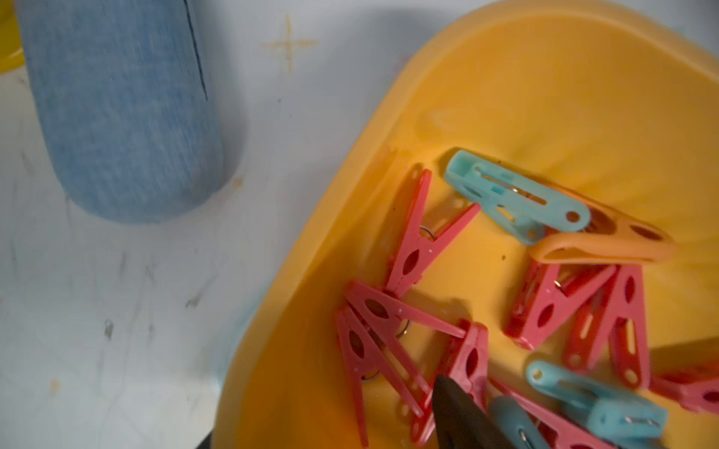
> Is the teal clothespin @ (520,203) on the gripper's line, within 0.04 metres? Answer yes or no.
No.
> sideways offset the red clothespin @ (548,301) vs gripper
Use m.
0.09 metres to the right, roughly.
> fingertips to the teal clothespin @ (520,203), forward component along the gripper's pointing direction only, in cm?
5 centimetres or so.
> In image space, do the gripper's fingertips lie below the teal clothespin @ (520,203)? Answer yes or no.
Yes.
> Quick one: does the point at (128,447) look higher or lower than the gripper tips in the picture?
In the picture, the point at (128,447) appears lower than the gripper tips.
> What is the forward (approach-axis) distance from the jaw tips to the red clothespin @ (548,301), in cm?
About 3 centimetres, forward only.
